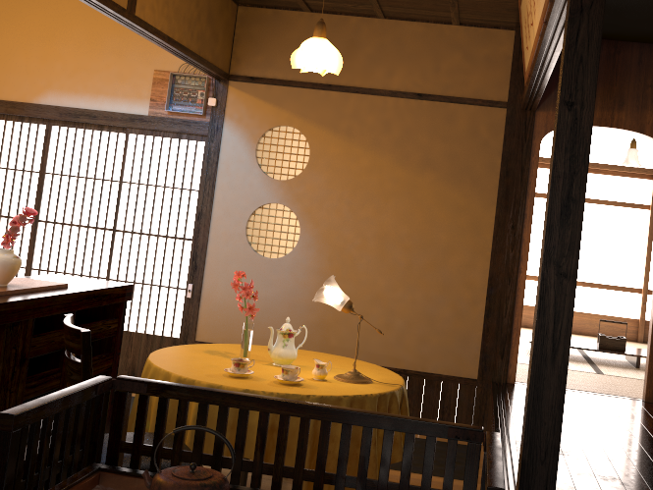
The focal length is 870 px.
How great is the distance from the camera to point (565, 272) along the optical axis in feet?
8.23

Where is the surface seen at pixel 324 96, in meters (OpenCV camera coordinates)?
(-0.02, -1.13, 6.58)

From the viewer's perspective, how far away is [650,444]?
15.9ft

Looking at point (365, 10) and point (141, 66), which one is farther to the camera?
point (141, 66)

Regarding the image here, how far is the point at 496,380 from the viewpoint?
6.37 meters

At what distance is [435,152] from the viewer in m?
6.44

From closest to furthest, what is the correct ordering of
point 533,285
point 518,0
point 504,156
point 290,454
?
1. point 290,454
2. point 518,0
3. point 504,156
4. point 533,285

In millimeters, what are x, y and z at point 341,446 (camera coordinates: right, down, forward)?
(45, 582, 2597)

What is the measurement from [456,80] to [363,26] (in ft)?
2.70

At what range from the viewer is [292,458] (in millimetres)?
3955

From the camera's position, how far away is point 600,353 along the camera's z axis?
28.8 ft

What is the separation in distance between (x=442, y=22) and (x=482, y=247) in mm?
1722

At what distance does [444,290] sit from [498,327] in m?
0.48

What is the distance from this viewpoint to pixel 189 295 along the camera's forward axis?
22.2 ft

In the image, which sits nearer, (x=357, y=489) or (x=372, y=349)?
(x=357, y=489)

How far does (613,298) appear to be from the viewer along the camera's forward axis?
47.1 feet

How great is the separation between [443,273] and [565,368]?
393cm

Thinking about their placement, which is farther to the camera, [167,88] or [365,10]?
[167,88]

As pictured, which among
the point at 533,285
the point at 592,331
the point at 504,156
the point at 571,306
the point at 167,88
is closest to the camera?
the point at 571,306

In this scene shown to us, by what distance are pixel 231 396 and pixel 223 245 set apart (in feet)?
13.6

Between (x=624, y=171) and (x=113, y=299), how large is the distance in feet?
23.5

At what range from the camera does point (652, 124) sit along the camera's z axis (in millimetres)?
6152

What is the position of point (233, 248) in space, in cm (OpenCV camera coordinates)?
(-71, 3, 672)
